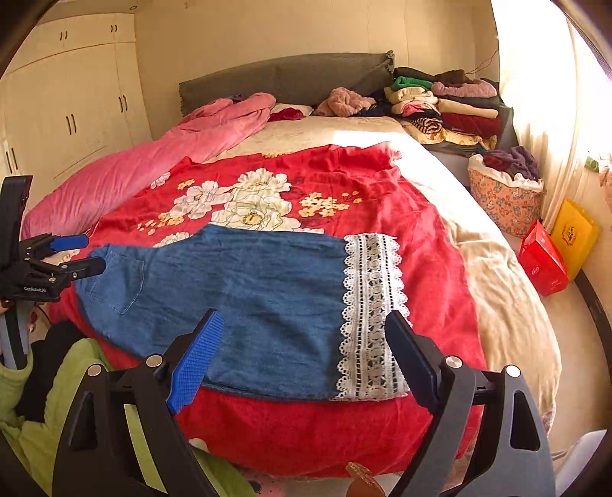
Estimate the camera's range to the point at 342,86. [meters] Its depth is about 1.656m.
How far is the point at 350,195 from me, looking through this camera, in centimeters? That's 45.9cm.
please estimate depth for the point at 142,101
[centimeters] Somewhere near 200.7cm.
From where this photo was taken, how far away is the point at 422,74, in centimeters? I'd estimate 122.9cm.
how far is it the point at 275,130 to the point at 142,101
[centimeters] roughly 239.6cm
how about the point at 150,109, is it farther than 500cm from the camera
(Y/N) N.
